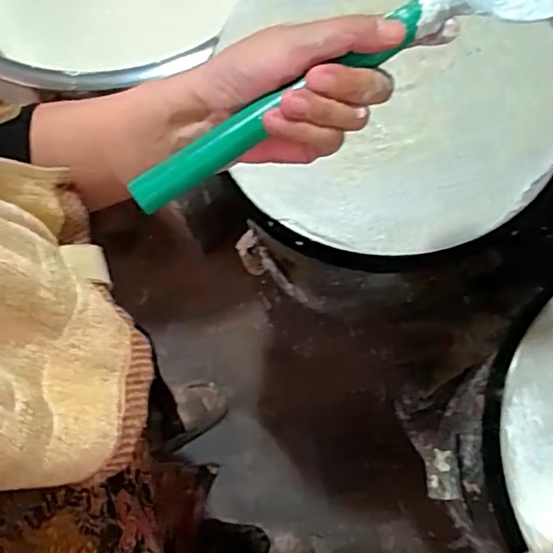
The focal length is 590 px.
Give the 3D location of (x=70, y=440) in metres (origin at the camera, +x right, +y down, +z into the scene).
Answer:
(-0.082, 0.066, 0.239)

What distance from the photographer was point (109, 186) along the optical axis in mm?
369

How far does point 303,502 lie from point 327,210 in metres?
0.90

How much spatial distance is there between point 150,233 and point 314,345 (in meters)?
0.49

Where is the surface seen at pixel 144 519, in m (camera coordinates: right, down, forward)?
(-0.073, 0.135, 0.330)

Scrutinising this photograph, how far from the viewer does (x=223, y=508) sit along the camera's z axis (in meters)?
1.29

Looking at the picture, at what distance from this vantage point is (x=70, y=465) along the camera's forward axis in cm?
24.2

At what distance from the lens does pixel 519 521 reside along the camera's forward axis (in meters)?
0.49

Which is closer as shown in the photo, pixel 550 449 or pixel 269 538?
pixel 550 449

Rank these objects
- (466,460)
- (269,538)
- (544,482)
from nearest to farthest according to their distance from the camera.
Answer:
1. (544,482)
2. (466,460)
3. (269,538)

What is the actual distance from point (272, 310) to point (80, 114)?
1.11 meters

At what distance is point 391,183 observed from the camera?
591 mm

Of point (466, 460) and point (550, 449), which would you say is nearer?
point (550, 449)

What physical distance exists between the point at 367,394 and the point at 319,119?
1122 mm

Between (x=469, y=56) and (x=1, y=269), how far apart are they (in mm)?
559

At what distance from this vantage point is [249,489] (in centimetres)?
130.8

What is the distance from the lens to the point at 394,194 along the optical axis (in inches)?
23.15

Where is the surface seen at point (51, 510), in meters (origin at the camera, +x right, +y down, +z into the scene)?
(-0.101, 0.105, 0.270)

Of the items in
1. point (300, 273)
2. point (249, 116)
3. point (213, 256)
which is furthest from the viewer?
point (213, 256)

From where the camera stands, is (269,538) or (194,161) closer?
(194,161)

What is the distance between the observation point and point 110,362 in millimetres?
285

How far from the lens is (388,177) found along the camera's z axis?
1.946ft

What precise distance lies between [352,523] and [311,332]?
427 mm
